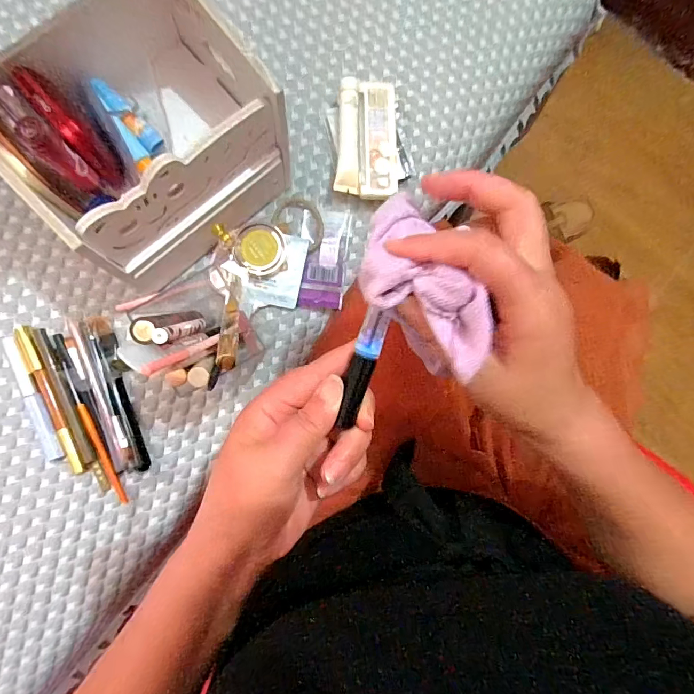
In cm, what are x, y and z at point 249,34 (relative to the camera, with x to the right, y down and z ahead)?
(-10.0, -31.9, 42.3)

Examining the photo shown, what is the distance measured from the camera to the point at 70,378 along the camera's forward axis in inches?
14.46

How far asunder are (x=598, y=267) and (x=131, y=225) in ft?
2.963

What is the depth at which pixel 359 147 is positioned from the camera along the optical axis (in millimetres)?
401

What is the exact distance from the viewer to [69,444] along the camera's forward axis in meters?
0.365

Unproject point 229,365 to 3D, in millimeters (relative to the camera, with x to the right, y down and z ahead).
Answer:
(-87, 14, 307)

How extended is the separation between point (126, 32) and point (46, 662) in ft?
1.757

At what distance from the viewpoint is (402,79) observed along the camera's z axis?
432 mm

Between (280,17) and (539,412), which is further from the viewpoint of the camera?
(280,17)

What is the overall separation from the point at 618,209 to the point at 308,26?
3.193 ft

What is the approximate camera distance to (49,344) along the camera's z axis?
0.368 meters

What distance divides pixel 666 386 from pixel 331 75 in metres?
1.089

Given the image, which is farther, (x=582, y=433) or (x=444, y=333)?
(x=582, y=433)

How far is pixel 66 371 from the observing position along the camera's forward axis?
367mm

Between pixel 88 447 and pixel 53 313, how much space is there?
12.7cm

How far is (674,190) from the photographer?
3.300 feet

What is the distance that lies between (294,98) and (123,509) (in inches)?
17.05

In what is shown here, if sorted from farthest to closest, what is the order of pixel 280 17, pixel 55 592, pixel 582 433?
pixel 280 17, pixel 55 592, pixel 582 433

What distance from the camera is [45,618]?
1.216 ft

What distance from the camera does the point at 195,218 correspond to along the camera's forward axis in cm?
34.5

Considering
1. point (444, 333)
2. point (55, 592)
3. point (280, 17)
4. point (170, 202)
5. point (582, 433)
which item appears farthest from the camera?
point (280, 17)

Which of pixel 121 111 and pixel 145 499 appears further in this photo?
pixel 145 499

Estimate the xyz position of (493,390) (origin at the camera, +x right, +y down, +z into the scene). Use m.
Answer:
(0.079, 0.024, 0.224)
